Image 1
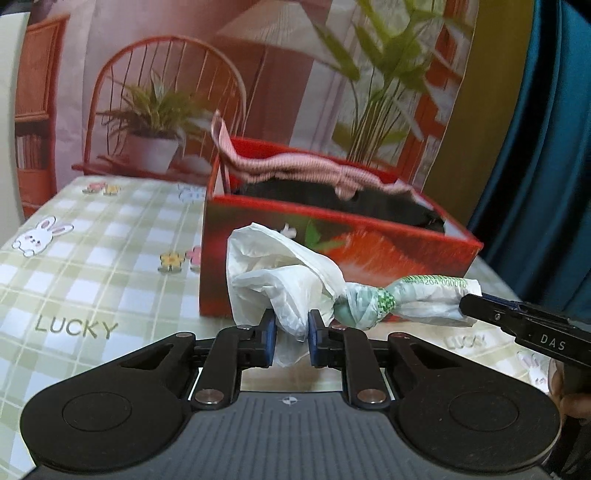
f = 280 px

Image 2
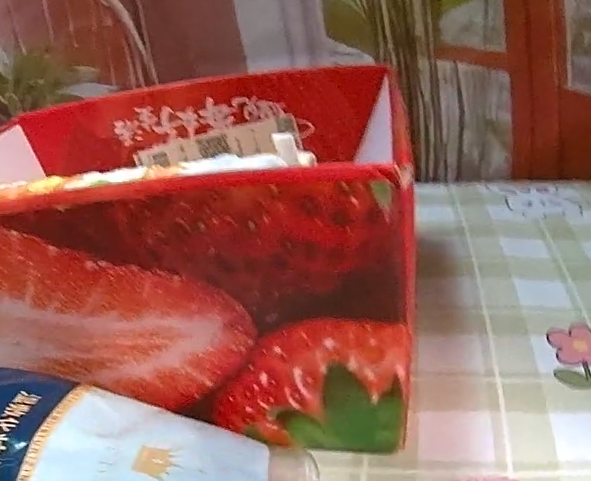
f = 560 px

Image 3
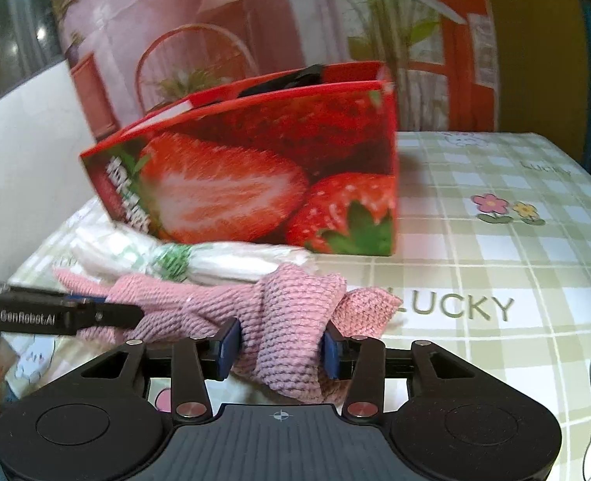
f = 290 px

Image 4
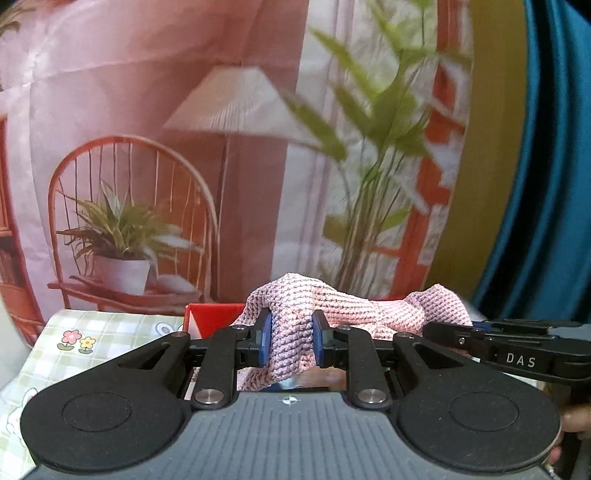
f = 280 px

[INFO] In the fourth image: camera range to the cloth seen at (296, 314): 14.3 cm
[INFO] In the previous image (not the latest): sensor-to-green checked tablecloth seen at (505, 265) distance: 18.2 cm
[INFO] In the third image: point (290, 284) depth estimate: 13.4 cm
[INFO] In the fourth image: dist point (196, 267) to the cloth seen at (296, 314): 45.6 cm
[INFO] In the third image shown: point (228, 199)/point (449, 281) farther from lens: point (228, 199)
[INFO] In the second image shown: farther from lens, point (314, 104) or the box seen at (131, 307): point (314, 104)
